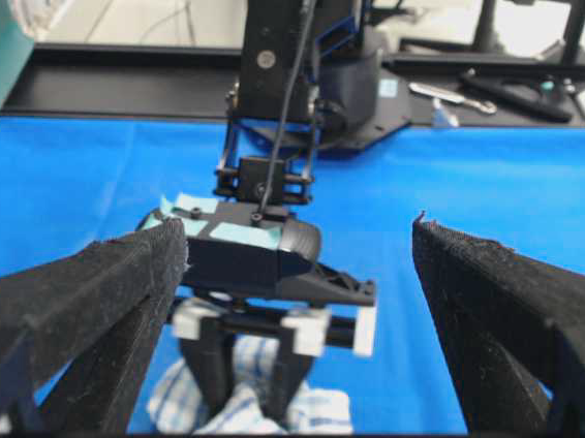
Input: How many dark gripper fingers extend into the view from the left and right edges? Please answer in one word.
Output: Two
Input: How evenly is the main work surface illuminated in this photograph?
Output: The work surface is brightly and fairly evenly illuminated.
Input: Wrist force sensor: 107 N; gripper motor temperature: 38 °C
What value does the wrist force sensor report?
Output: The wrist force sensor reports 107 N.
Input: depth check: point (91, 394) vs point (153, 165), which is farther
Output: Point (153, 165) lies farther out.
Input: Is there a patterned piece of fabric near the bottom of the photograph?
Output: Yes, there is.
